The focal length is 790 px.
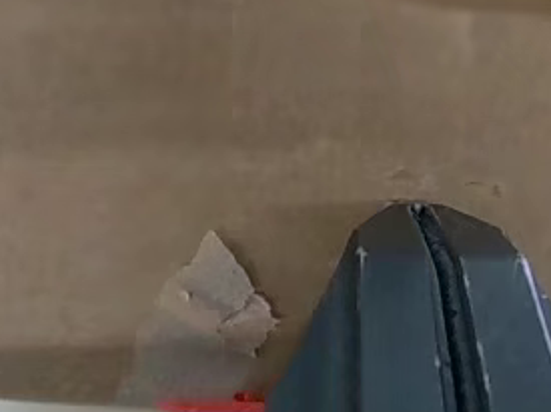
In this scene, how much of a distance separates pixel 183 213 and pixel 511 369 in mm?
55

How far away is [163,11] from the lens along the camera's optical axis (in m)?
0.112

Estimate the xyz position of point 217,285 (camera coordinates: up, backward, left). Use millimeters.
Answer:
(-10, -105, 7)

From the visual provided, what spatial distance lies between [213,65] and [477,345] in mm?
60

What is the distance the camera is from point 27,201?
0.356 feet

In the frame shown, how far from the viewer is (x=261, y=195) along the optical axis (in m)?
0.109

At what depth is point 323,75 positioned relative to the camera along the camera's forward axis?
11.1 centimetres

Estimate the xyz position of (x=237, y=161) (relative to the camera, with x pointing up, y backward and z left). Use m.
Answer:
(0.006, -0.110, 0.005)

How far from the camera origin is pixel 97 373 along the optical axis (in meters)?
0.104

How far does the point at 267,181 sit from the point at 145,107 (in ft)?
0.065

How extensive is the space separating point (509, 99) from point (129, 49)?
0.177ft

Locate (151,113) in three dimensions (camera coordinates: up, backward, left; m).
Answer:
(0.013, -0.111, 0.017)

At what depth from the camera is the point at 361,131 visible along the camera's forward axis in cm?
10.9

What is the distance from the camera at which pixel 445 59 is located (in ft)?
0.363

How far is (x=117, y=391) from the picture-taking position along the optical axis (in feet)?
0.340

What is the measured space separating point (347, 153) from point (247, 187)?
0.015 m

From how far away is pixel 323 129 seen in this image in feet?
0.361
